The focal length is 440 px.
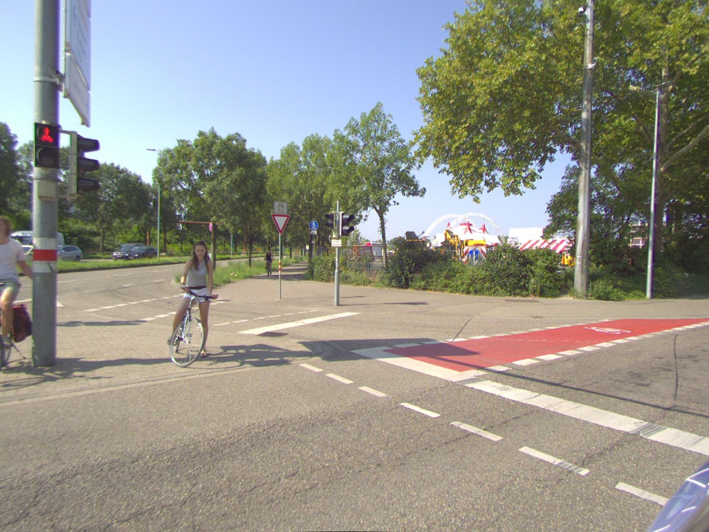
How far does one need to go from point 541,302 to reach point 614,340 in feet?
24.2

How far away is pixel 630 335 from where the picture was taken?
933 cm

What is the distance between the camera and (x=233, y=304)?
14407mm

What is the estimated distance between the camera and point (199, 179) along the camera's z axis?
28221 millimetres

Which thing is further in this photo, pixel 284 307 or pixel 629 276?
pixel 629 276

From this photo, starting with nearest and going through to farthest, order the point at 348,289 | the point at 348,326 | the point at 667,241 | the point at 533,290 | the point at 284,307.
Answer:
the point at 348,326 → the point at 284,307 → the point at 533,290 → the point at 348,289 → the point at 667,241

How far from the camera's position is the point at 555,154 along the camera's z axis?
2337 centimetres

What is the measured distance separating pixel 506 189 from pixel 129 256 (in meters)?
34.3

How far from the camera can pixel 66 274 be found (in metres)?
22.9

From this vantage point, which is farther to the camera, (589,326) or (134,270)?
(134,270)

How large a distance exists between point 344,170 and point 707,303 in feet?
49.6

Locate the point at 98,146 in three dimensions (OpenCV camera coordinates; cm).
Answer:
(-367, -164, 624)

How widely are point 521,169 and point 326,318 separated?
12.5 m

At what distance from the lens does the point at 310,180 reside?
3142cm

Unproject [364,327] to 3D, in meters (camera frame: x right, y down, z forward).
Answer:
(0.22, 1.32, 9.77)

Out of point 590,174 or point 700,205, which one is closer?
point 590,174

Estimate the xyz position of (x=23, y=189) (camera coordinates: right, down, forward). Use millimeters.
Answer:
(-34165, -7635, 44752)

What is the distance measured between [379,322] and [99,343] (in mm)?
5933

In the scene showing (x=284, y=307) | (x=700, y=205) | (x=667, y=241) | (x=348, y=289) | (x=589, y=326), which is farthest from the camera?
(x=700, y=205)

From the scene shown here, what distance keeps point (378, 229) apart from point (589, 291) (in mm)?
9509

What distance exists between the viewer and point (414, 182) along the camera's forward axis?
2060 cm

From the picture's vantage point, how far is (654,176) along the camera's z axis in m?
19.3

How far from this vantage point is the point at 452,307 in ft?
47.7
